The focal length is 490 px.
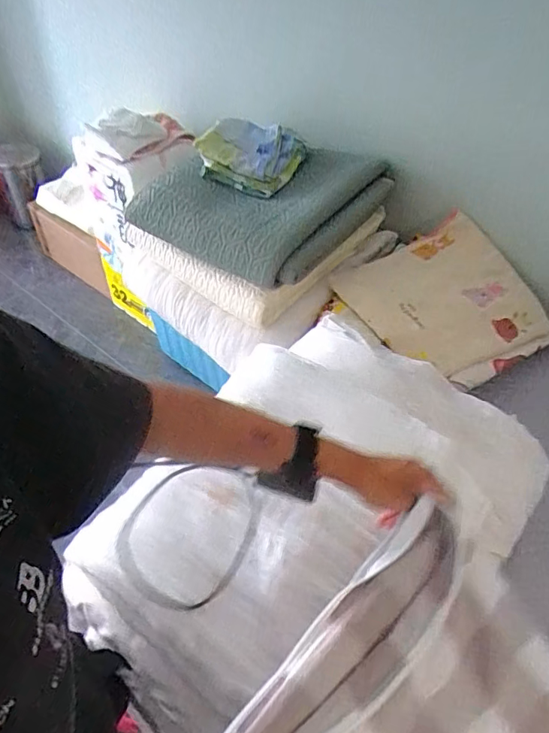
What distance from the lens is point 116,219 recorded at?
5.405 ft

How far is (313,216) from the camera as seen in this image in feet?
3.792

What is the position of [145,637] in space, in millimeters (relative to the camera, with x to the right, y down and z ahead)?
(-162, 341, 619)

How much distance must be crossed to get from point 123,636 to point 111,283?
1.582 m

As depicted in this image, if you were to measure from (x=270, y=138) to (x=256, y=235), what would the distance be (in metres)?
0.308

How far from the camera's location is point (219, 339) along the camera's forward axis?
128.3 centimetres

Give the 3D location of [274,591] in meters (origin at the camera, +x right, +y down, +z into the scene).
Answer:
(0.000, 0.282, 0.618)

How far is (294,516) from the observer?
26.44 inches

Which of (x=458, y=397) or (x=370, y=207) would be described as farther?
(x=370, y=207)

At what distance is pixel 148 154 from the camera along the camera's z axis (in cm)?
145.0

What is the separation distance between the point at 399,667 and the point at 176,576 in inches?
11.88

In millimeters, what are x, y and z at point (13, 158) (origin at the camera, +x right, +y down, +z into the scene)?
(-1117, -889, 2102)

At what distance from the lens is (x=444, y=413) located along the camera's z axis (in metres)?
0.797

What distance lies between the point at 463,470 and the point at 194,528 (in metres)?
0.412

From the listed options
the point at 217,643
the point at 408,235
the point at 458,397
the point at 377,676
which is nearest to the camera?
the point at 377,676

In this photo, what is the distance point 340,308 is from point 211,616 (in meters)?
0.783

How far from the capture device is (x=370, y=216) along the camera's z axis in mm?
1257

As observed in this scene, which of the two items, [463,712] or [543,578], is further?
[543,578]

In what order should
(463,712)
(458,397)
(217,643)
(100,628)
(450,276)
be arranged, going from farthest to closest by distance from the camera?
(450,276) > (458,397) > (100,628) > (217,643) > (463,712)

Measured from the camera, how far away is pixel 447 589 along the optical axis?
463mm

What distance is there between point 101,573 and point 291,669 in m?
0.311

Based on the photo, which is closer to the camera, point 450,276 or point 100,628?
point 100,628

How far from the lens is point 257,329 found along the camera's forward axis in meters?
1.196
